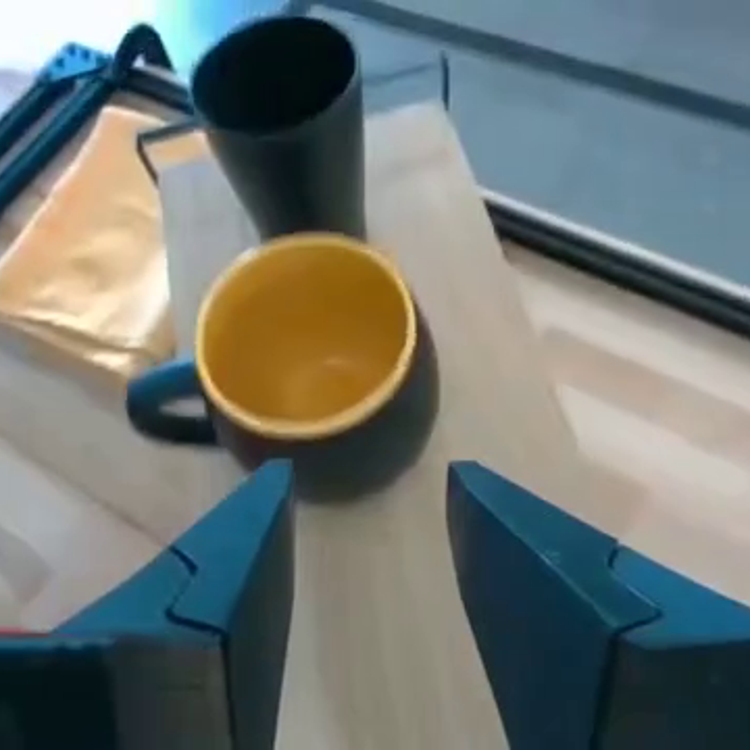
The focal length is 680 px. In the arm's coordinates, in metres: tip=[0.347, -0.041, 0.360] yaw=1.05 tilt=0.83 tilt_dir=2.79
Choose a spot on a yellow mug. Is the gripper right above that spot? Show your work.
Yellow mug: at (311, 365)
Spot straight below the gripper: (444, 629)
Gap right in the picture ≈ -0.051 m
Gap up in the picture ≈ 0.111 m
Picture right, in the arm's axes = (cos(yaw), sin(yaw)) = (cos(1.05), sin(1.05)) = (0.498, 0.867)
Picture up, in the arm's axes = (-sin(yaw), cos(yaw)) = (-0.867, 0.498)
Move = gap right × picture right + gap up × picture up = -0.051 × (0.498, 0.867) + 0.111 × (-0.867, 0.498) = (-0.122, 0.011) m
Goal = tip + move = (0.347, -0.041) + (-0.122, 0.011) = (0.225, -0.030) m
Distance to move = √((-0.122)² + 0.011²) = 0.122 m
Lined up (within 0.02 m)? 0.122 ≥ 0.02, so no
